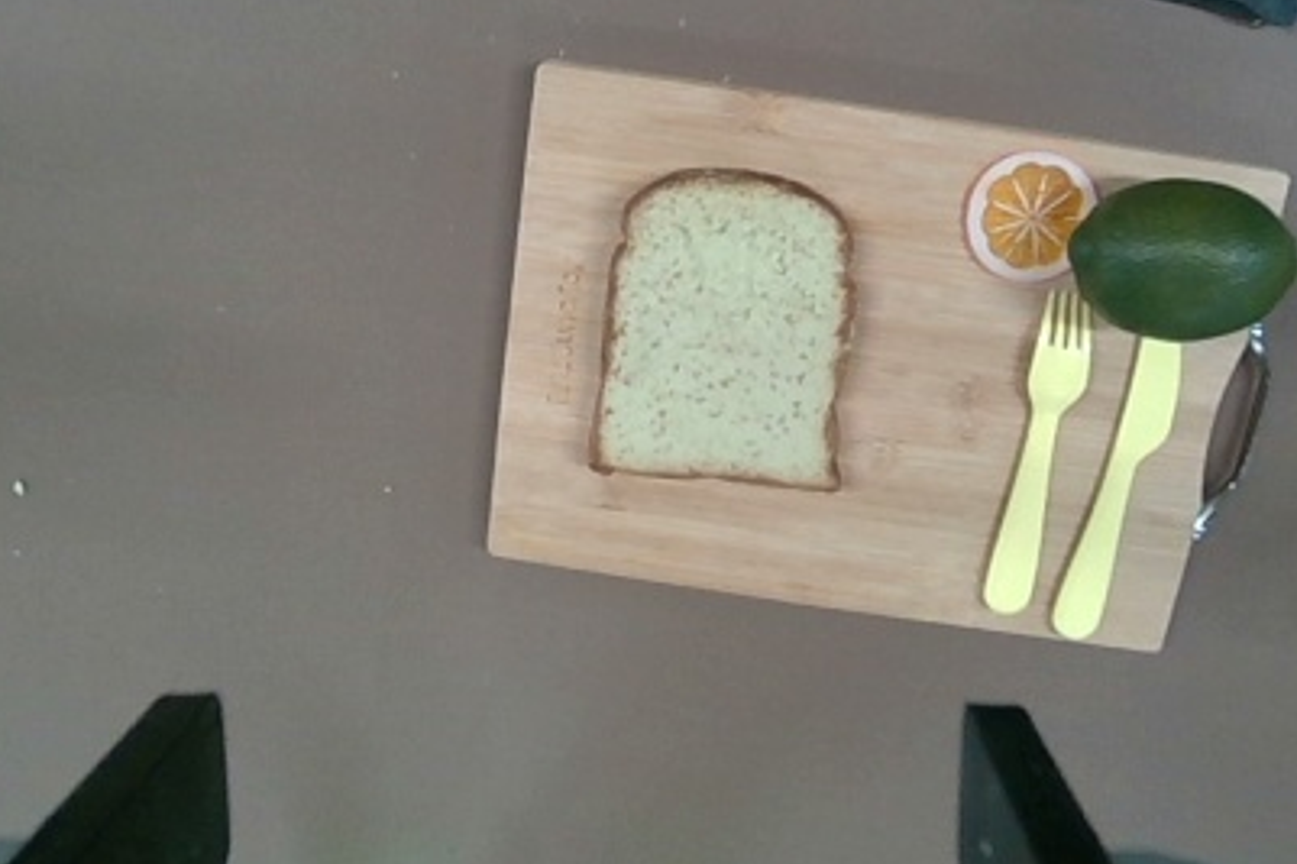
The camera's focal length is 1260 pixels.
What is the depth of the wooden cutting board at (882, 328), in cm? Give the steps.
Real size ≈ 23.5 cm
Opposite edges: (843, 606), (913, 119)
Size in pixels = √((913 - 843)² + (606 - 119)²) = 492 px
Depth = focal length · real size / size in pixels = 1260 · 23.5 / 492 = 60.2 cm
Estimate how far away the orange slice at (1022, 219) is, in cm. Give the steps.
Real size ≈ 5.6 cm
Opposite edges: (1000, 273), (1050, 154)
Size in pixels = √((1050 - 1000)² + (273 - 154)²) = 129 px
Depth = focal length · real size / size in pixels = 1260 · 5.6 / 129 = 54.7 cm
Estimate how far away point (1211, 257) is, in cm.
48.5
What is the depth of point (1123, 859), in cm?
64.0
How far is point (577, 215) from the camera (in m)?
0.556
